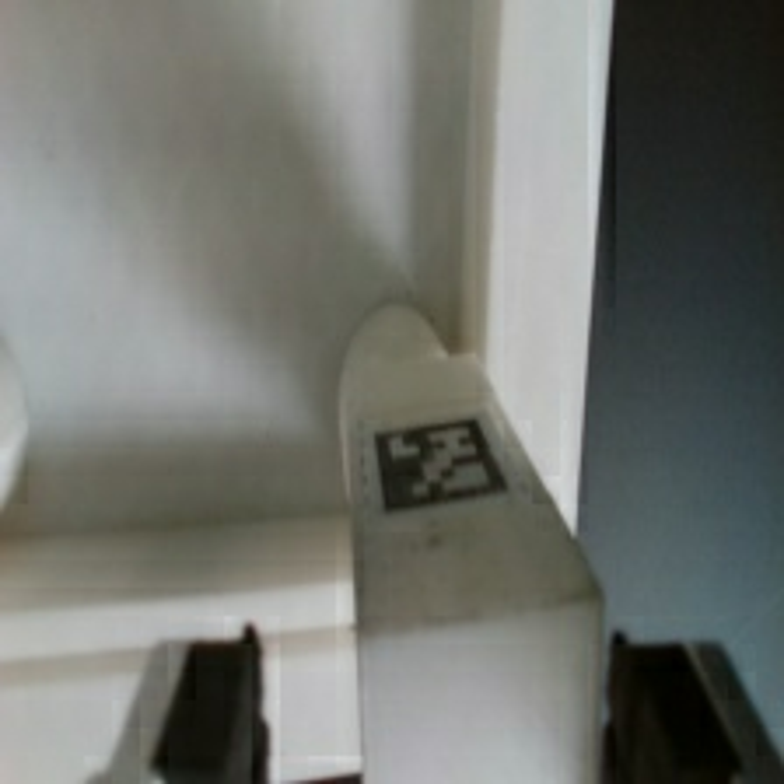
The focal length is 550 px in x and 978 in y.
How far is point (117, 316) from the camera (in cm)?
14.5
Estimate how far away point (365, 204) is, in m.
0.151
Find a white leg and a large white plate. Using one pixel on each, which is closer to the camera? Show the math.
White leg: at (439, 526), depth ≈ 8.0 cm
Large white plate: at (211, 316), depth ≈ 14.8 cm
Comparison: 8.0 < 14.8
Closer: white leg
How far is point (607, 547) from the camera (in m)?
0.183
